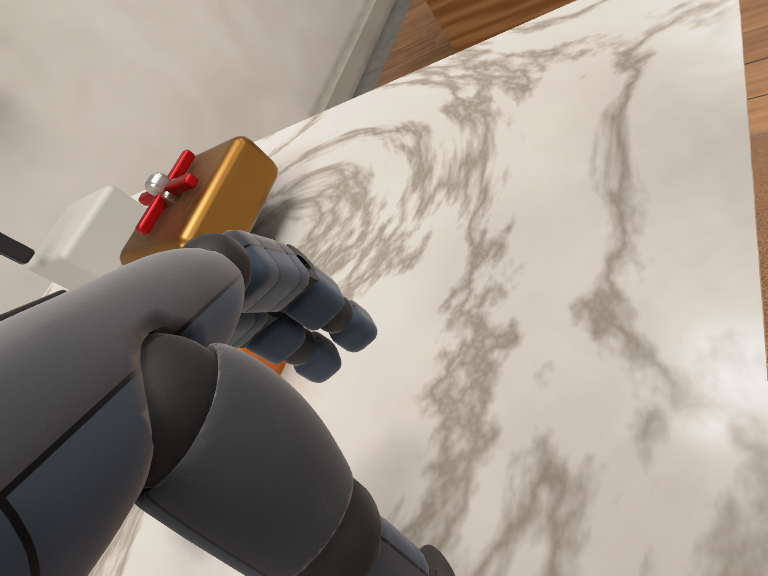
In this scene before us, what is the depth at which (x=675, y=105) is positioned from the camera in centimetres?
23.5

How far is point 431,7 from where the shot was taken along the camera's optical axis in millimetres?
1695

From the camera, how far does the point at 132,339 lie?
0.215ft

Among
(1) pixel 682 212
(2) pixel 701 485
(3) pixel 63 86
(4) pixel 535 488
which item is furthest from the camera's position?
(3) pixel 63 86

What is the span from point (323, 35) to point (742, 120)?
272.4 cm

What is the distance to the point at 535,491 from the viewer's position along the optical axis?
0.594ft

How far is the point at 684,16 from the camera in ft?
0.863

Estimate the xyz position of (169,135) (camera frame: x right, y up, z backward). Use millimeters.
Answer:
(-847, 602, -1842)

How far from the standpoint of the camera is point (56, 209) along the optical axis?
1.531 m

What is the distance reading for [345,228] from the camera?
1.165 feet

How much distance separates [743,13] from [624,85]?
1.484m

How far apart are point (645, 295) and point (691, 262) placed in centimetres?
2.2

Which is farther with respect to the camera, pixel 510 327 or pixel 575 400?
pixel 510 327

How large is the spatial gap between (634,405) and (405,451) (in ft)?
0.337

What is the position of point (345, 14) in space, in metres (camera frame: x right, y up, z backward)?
(-0.223, 1.584, -2.701)

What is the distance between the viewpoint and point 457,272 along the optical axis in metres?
0.264

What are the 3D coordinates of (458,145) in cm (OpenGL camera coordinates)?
(5.2, 9.9, -32.5)

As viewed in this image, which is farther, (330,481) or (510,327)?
(510,327)

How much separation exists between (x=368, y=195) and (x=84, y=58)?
5.858 feet

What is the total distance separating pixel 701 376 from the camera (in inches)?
6.62

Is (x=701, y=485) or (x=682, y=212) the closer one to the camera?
(x=701, y=485)

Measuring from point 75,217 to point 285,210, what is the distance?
10.63 inches

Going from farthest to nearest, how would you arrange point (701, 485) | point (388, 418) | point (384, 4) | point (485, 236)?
point (384, 4) > point (485, 236) > point (388, 418) > point (701, 485)
